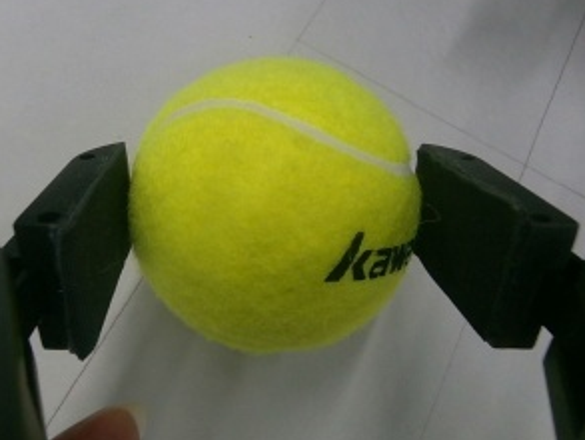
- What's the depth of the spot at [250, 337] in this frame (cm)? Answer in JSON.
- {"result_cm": 8.0}
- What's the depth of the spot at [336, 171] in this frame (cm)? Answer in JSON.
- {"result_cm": 7.0}
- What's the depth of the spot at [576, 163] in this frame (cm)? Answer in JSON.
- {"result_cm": 16.8}
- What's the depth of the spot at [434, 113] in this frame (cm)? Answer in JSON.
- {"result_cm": 16.2}
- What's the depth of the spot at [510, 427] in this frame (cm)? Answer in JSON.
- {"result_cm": 13.6}
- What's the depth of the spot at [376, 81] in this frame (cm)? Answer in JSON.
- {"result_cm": 16.1}
